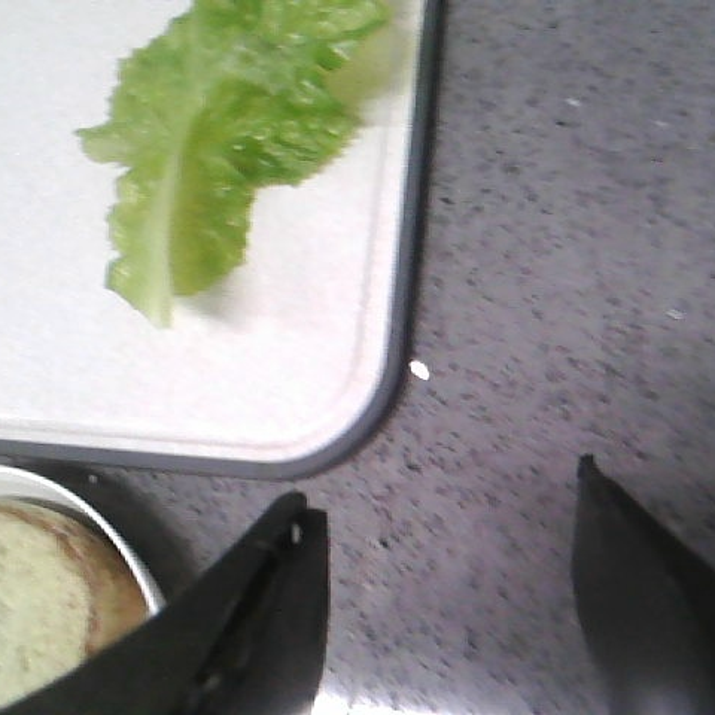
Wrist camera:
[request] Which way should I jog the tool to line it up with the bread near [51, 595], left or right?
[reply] Confirmed: left.
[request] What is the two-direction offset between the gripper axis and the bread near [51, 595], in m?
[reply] The gripper should go 0.118 m left and 0.079 m down.
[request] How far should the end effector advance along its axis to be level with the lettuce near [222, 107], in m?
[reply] 0.188 m more.
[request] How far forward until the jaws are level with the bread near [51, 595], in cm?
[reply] 8.3 cm forward.
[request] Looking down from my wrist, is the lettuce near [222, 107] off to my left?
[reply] yes
